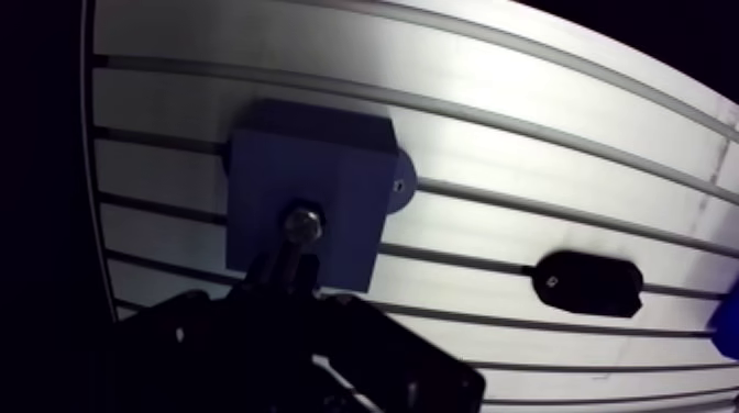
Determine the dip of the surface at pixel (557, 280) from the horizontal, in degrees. 26°
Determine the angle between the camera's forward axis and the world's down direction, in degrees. 25°
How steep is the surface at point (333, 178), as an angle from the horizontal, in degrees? 0°
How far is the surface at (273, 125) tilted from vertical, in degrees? 1°
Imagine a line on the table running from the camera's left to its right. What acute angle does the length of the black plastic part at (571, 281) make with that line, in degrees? 1°
